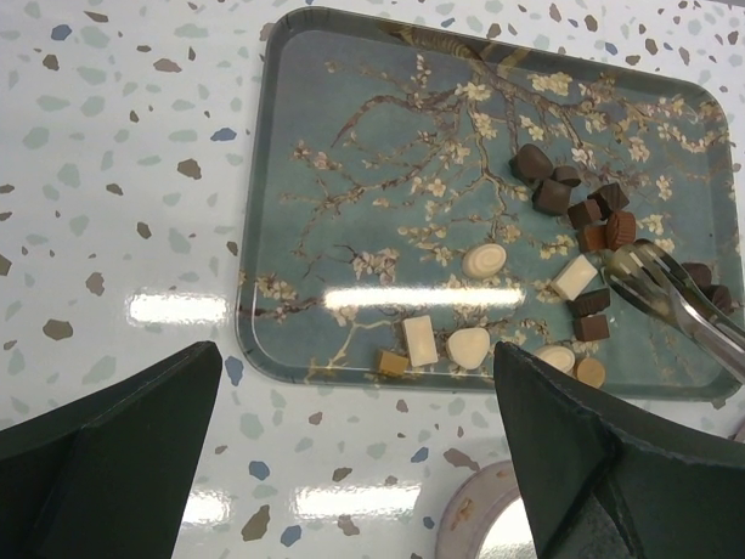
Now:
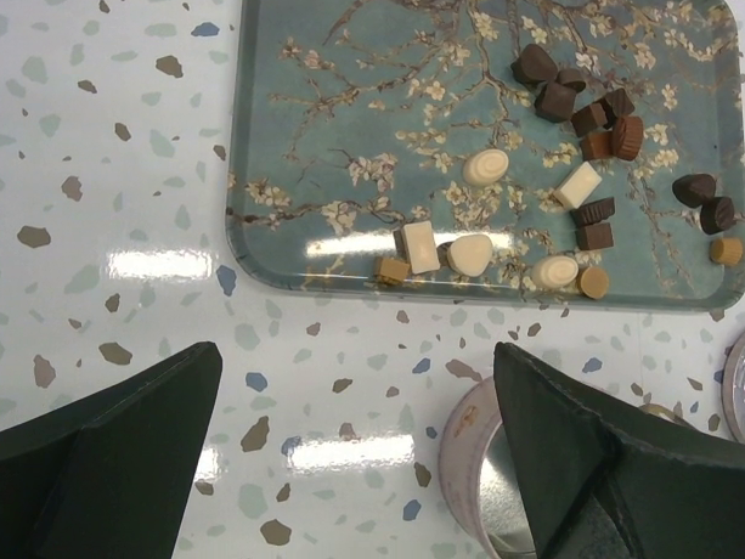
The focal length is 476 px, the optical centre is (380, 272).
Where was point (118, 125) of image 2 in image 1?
[140, 224]
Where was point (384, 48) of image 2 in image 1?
[389, 148]
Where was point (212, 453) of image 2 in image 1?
[213, 541]
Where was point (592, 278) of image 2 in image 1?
[589, 368]
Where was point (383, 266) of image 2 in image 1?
[383, 360]
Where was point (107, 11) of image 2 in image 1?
[136, 120]
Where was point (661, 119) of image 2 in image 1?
[656, 210]
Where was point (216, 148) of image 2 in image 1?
[229, 245]
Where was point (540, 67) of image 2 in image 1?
[536, 165]
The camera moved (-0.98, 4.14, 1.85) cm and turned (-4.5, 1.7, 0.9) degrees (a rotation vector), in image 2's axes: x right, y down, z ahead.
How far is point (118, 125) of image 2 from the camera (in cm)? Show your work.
In image 1: (140, 224)
Lens distortion: small
Without the rotation = (140, 224) rotated by (4.5, -1.7, -0.9) degrees = (118, 189)
Shift in y = 189 - 125 = 64 px
Pixels from centre = 189 - 272 = -83 px
Depth = (focal length · move down - pixels from centre · move ahead) / shift = (476 · 4.14 - (-83) · 1.85) / 64 = (1970.64 - (-153.55)) / 64 = 2124.19 / 64 = 33.2 cm
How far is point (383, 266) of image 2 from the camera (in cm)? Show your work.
In image 1: (383, 360)
Lens distortion: small
Without the rotation = (383, 360) rotated by (4.5, -1.7, -0.9) degrees = (370, 322)
Shift in y = 322 - 266 = 56 px
Pixels from centre = 322 - 272 = 50 px
Depth = (focal length · move down - pixels from centre · move ahead) / shift = (476 · 4.14 - 50 · 1.85) / 56 = (1970.64 - 92.5) / 56 = 1878.14 / 56 = 33.5 cm
